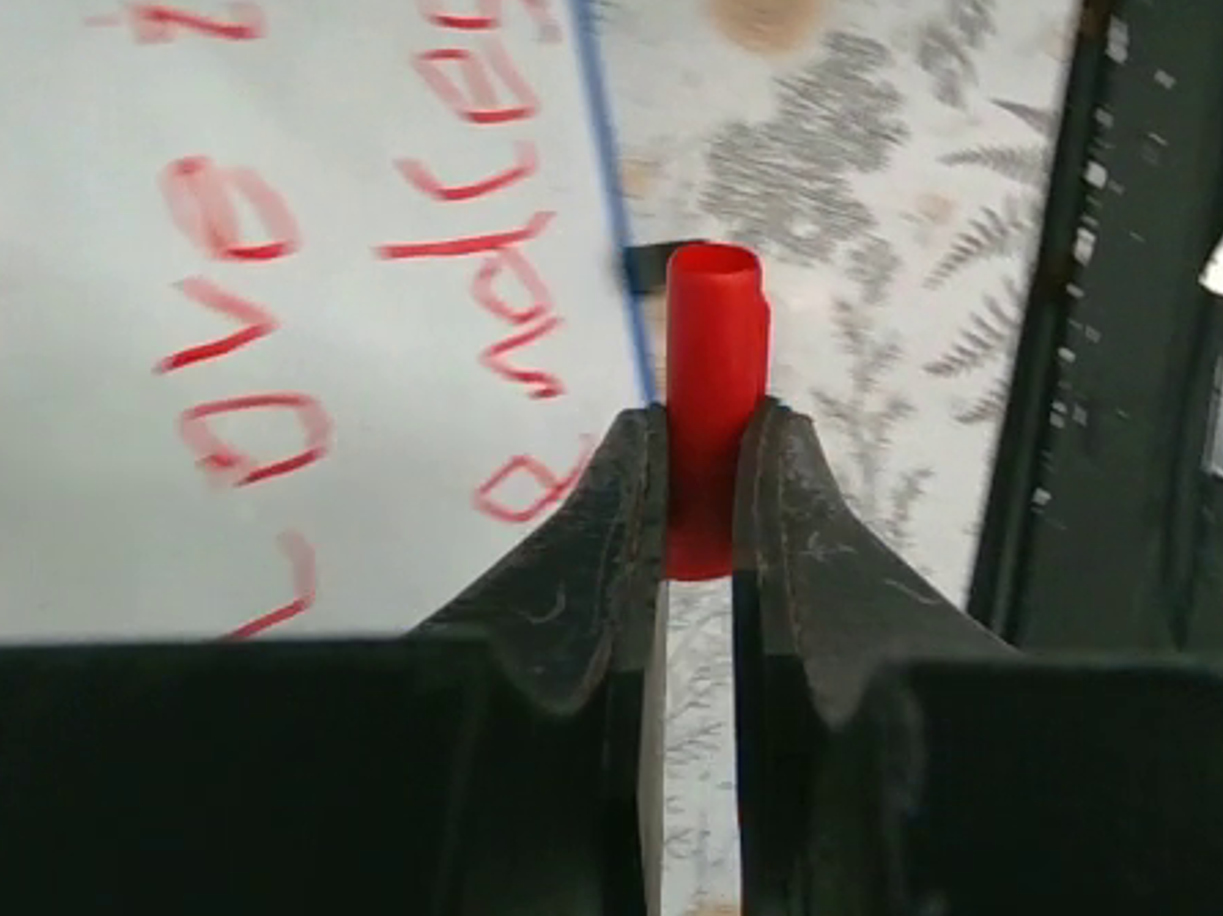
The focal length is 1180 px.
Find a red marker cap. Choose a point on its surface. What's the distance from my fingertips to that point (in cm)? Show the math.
Where the fingertips would meet: pixel (720, 441), depth ≈ 14.9 cm
Red marker cap: pixel (719, 319), depth ≈ 13.4 cm
Forward = object depth - fingertip depth = 13.4 - 14.9 = -1.5 cm
Right of the fingertips ≈ 0.0 cm
Down from the fingertips ≈ -1.6 cm
Straight-line distance = sqrt(forward^2 + right^2 + down^2) = sqrt((-1.5)^2 + 0.0^2 + (-1.6)^2) = 2.2 cm
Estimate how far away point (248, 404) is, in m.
0.247
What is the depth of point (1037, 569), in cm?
40.5
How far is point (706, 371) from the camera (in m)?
0.136
